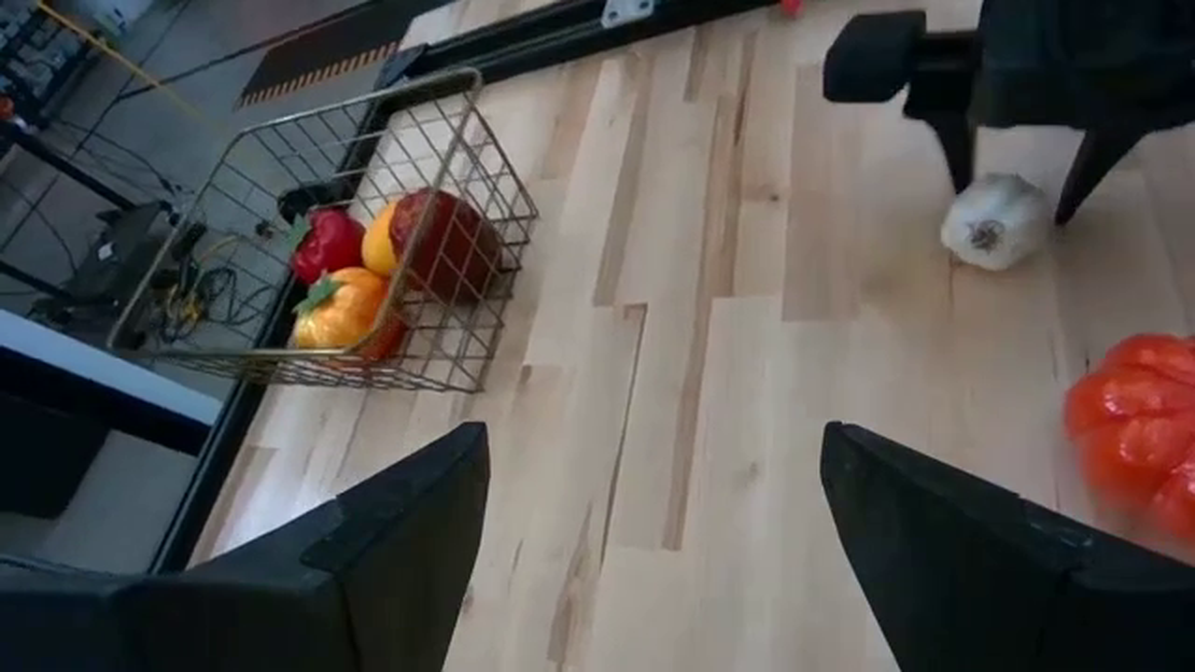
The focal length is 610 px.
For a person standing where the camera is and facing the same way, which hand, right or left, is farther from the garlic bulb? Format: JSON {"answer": "left"}
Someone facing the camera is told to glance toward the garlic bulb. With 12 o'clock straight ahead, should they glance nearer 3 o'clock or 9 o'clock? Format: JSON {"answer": "9 o'clock"}
